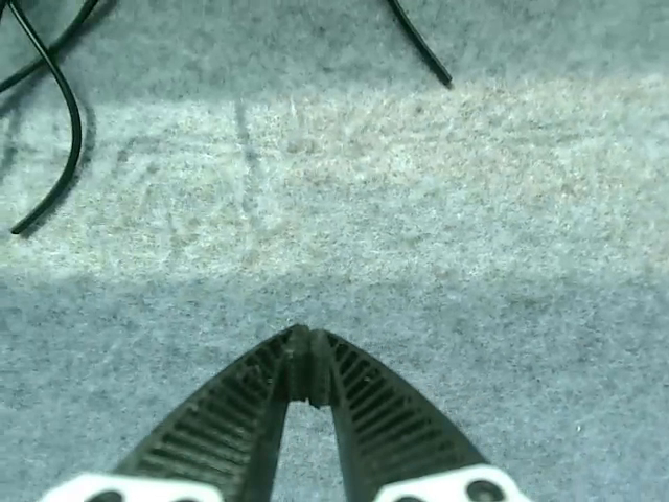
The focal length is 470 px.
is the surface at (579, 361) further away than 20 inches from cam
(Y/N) N
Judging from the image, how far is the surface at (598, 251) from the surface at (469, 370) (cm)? 7.3 centimetres
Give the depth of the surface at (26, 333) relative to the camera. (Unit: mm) 213 millimetres
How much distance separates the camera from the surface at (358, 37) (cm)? 20.6 centimetres
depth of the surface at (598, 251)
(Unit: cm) 19.6 centimetres
